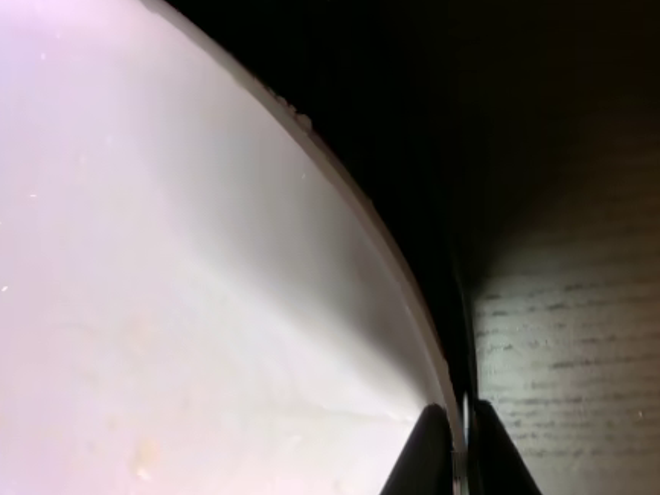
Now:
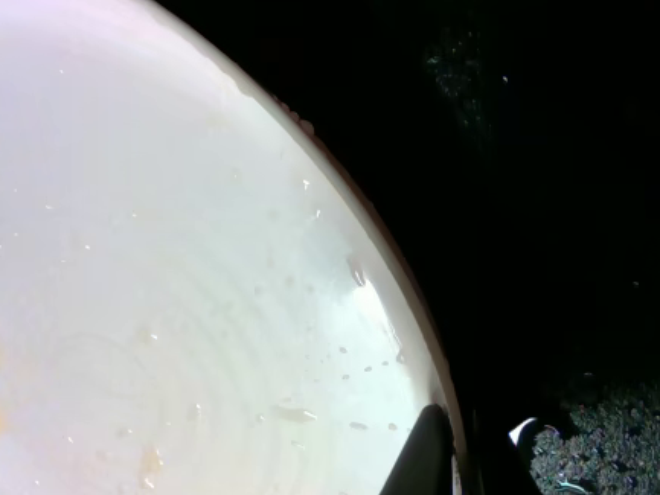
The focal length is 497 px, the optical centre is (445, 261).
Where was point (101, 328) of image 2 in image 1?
out of view
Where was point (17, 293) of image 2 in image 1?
out of view
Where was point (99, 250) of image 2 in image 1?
out of view
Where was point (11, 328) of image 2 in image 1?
out of view
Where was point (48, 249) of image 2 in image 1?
out of view
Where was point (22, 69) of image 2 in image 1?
out of view
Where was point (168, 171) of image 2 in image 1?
out of view
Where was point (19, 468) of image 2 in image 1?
out of view
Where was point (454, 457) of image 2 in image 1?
on the gripper
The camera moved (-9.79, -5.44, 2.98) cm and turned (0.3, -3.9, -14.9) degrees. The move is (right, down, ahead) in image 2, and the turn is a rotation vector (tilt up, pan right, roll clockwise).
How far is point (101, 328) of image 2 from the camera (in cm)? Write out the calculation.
Same point in image 1: out of view, so can't triangulate
Depth by eye ≈ 12.6 cm
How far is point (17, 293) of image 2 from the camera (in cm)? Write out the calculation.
Same point in image 1: out of view, so can't triangulate
Depth by eye ≈ 12.9 cm
